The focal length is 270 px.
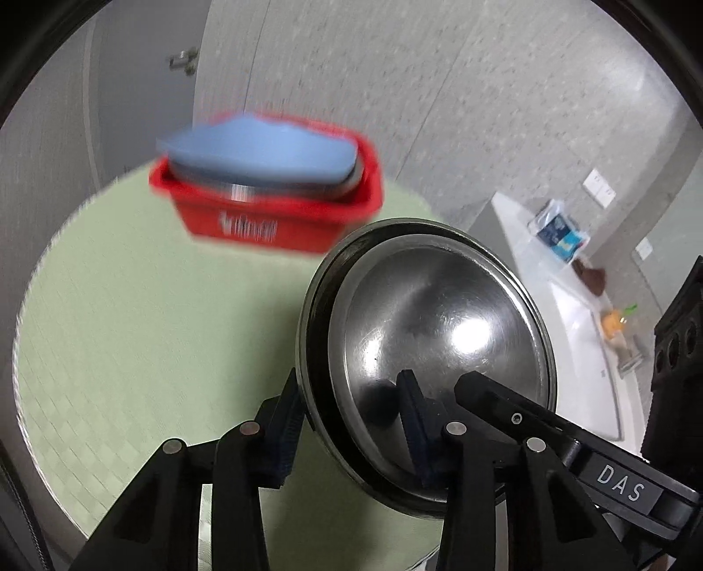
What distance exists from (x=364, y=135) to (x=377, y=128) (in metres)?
0.042

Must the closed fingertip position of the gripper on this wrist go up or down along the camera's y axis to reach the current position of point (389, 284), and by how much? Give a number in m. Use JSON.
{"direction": "up", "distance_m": 0.043}

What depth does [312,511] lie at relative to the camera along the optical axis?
161mm

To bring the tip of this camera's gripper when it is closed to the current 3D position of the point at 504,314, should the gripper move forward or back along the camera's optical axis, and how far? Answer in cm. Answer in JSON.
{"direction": "forward", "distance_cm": 2.6}

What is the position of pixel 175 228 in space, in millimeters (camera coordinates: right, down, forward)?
(-193, -83, 267)

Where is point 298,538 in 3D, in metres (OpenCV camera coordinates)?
(-0.034, 0.167, 0.146)

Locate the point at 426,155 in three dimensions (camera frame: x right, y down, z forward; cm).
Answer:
(22.8, -42.2, 71.6)

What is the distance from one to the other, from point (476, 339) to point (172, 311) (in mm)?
238

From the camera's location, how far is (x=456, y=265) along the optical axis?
5.99 inches

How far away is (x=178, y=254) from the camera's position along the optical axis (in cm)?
25.0

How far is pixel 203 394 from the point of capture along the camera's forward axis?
7.39 inches

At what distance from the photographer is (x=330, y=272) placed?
124mm

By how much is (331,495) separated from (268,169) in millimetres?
270

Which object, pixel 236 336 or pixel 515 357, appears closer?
pixel 515 357

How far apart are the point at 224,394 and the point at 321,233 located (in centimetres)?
17.1

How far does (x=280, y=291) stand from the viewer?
0.260m

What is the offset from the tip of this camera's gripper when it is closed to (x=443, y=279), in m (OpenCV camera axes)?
(0.053, -0.048, 0.020)

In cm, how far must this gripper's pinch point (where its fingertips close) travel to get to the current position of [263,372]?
10.8

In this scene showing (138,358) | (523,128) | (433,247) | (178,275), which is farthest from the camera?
(523,128)

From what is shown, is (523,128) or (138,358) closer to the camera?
(138,358)

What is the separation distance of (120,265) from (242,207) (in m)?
0.149

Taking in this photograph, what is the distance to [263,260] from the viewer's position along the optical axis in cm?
27.6

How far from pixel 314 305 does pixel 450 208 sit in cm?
84.3

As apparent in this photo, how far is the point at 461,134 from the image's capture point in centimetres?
64.2

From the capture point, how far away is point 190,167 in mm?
213

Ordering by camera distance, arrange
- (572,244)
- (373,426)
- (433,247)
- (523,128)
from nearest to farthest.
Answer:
(373,426) → (433,247) → (523,128) → (572,244)

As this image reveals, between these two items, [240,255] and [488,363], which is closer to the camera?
[488,363]
